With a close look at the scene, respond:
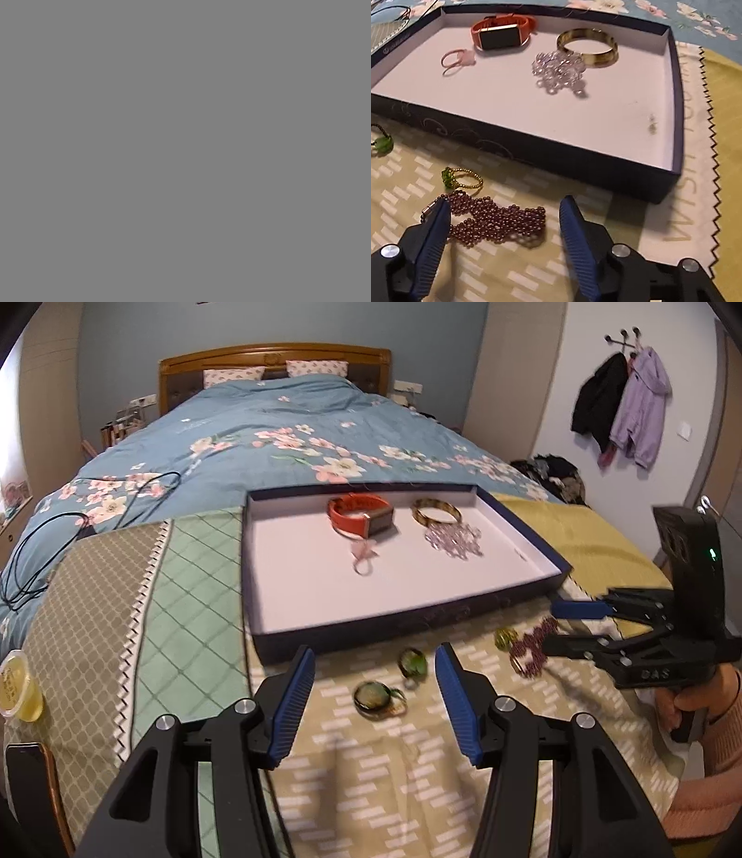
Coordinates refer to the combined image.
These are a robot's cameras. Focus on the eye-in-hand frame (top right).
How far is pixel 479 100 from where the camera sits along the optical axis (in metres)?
0.192

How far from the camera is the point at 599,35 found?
24.5cm

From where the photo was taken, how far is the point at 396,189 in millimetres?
141

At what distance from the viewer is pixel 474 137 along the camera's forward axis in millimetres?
150

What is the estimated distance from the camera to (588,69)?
0.215m

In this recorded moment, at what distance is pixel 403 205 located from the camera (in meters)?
0.134

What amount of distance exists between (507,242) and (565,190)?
4.4cm

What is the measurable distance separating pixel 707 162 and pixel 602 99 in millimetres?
93

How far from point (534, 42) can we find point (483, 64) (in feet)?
0.204

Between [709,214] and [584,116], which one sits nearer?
[709,214]

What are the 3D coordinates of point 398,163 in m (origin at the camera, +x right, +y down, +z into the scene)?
(-0.112, 0.010, 0.154)

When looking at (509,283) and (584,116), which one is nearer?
(509,283)

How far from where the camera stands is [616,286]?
0.226ft

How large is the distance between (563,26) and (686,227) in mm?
229

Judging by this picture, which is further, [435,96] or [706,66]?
[706,66]

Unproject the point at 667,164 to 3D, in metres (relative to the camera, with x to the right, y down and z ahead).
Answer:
(0.071, 0.009, 0.148)

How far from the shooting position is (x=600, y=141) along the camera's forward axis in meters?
0.166
